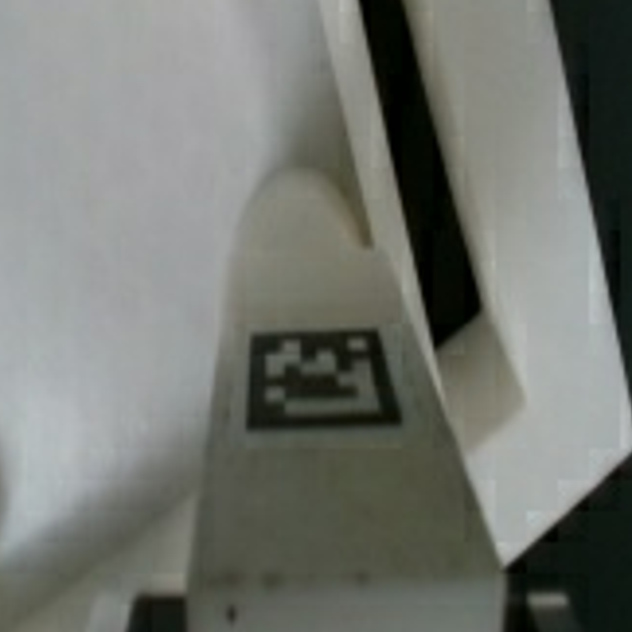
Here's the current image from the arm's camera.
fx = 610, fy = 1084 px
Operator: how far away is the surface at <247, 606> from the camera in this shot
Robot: 5.8 centimetres.
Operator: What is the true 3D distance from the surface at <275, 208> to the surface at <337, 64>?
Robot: 2.6 centimetres.
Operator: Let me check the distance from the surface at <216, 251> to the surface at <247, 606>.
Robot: 9.6 centimetres.
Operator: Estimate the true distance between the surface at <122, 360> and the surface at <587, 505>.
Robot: 12.9 centimetres.
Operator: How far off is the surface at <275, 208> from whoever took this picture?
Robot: 13.7 centimetres.
